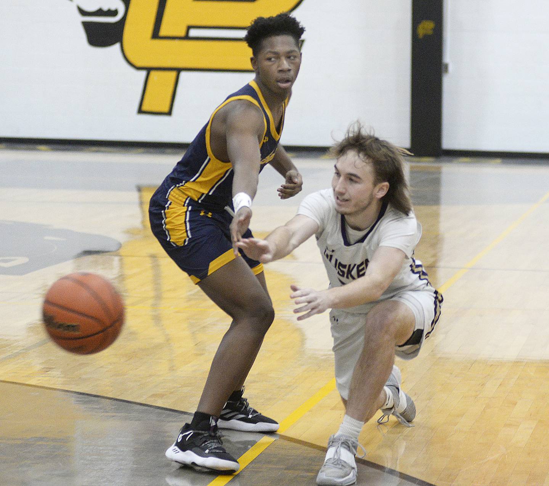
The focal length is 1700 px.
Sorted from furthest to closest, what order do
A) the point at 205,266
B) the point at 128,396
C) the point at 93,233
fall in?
the point at 93,233
the point at 128,396
the point at 205,266

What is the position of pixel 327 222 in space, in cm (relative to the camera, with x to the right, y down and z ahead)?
(21, -8, 670)

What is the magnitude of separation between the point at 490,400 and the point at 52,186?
1510 cm

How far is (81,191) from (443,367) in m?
13.3

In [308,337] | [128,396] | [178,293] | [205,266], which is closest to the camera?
[205,266]

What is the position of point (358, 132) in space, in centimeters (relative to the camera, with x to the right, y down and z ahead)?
(33, -43, 662)

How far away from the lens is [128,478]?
623 cm

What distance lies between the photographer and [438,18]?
86.7 feet

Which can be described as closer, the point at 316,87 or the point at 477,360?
the point at 477,360

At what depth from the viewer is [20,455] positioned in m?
6.61

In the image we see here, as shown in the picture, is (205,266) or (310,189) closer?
(205,266)

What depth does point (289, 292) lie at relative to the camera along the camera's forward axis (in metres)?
12.4

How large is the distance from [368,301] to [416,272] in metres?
0.79

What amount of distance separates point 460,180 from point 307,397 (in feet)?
50.8

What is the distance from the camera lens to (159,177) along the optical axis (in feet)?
78.6

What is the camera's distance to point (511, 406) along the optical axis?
7.84 metres

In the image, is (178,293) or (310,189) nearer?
(178,293)

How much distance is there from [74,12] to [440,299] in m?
23.6

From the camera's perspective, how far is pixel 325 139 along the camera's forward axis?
94.3ft

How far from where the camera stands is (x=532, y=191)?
21.5 m

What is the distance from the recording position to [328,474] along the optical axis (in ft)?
20.1

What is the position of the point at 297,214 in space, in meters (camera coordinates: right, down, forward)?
(0.09, -0.11, 6.68)

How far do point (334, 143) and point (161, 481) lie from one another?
1538 mm
